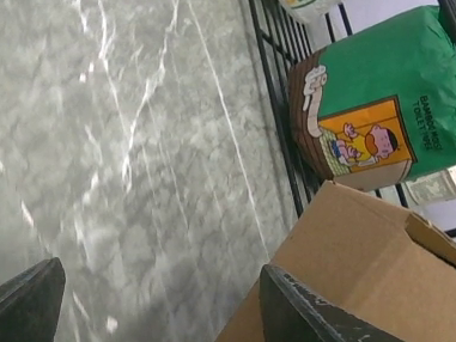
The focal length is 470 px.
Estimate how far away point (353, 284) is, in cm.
13.6
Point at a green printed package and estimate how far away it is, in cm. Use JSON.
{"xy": [385, 113], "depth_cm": 31.2}
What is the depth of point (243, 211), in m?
0.30
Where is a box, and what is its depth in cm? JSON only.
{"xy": [362, 250], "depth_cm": 13.8}
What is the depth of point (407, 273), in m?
0.14
